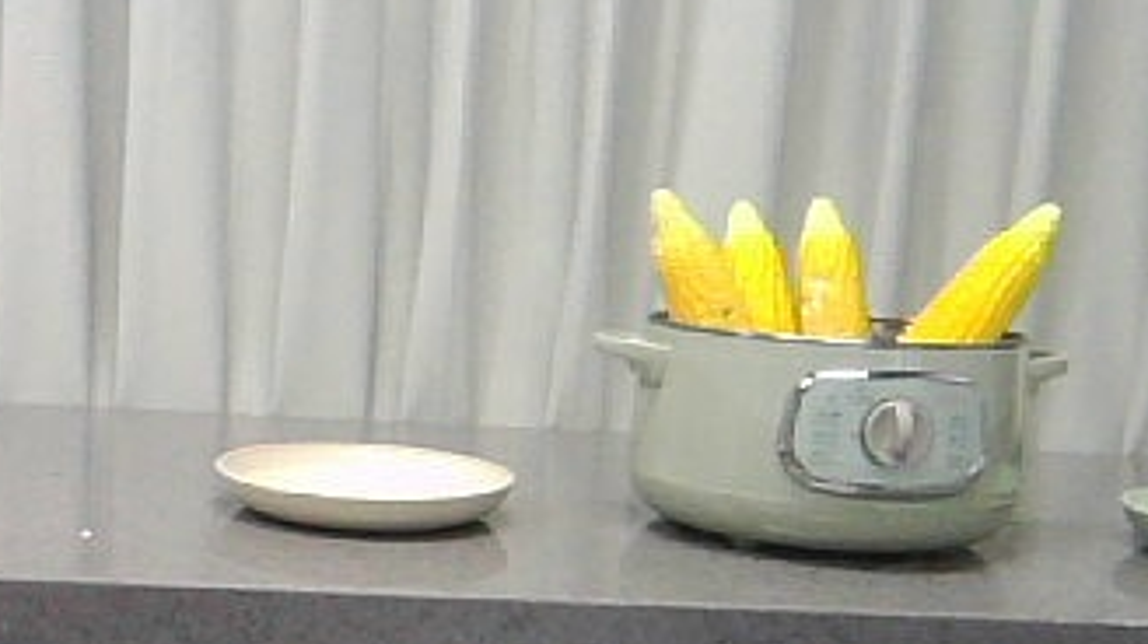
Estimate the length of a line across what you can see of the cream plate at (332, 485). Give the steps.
True span ≈ 17.2 cm
Edges: (224, 481), (504, 493)
Span in the image = √((504 - 224)² + (493 - 481)²) = 280 px
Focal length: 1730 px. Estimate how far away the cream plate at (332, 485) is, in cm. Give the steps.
Depth = focal length × true span / span in the image = 1730 × 17.2 / 280 = 106.3 cm
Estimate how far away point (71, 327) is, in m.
1.513
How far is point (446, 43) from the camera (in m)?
1.457
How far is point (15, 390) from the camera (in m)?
1.521
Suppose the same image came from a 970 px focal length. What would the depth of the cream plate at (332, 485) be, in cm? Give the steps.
Depth = focal length × true span / span in the image = 970 × 17.2 / 280 = 59.6 cm
